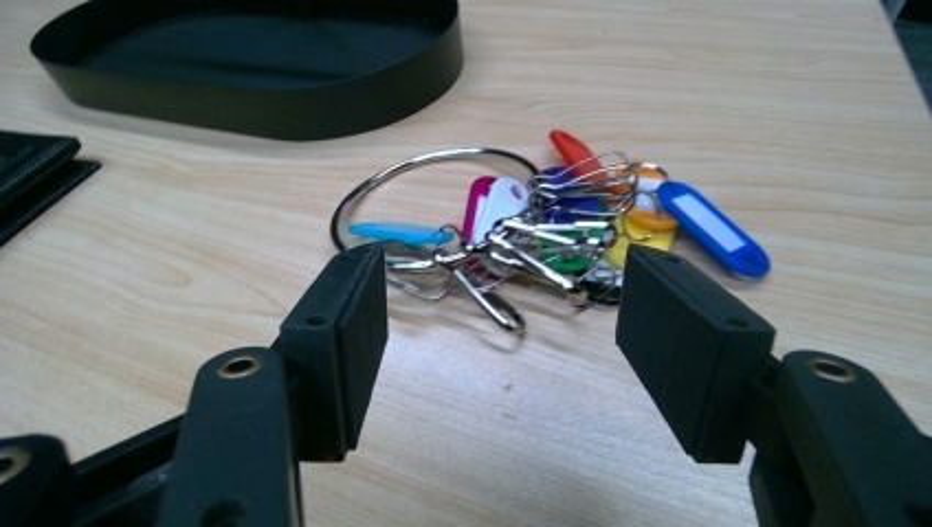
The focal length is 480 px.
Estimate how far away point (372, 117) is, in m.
0.245
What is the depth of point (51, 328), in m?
0.180
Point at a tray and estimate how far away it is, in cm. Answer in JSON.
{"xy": [275, 106], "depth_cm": 23.5}
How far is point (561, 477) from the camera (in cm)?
12.8
